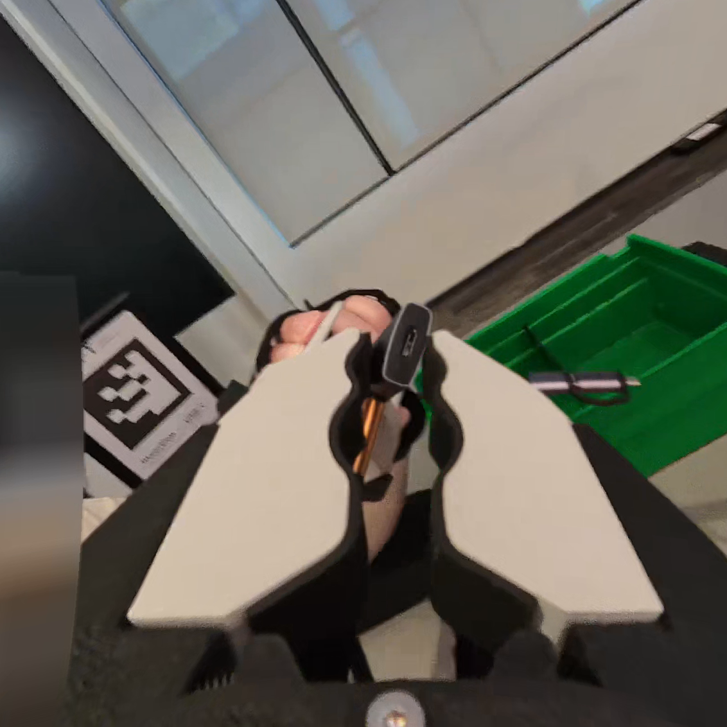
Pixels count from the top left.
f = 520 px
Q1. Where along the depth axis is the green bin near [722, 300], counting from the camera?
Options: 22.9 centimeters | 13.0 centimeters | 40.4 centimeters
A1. 40.4 centimeters

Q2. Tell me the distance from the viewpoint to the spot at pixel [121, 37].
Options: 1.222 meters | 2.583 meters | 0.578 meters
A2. 2.583 meters

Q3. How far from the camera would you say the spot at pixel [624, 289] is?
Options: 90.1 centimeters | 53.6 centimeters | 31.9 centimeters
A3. 53.6 centimeters

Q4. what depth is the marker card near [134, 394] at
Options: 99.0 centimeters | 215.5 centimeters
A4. 99.0 centimeters

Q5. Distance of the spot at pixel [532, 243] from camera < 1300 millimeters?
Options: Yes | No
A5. No

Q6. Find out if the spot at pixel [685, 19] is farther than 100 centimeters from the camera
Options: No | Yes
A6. Yes

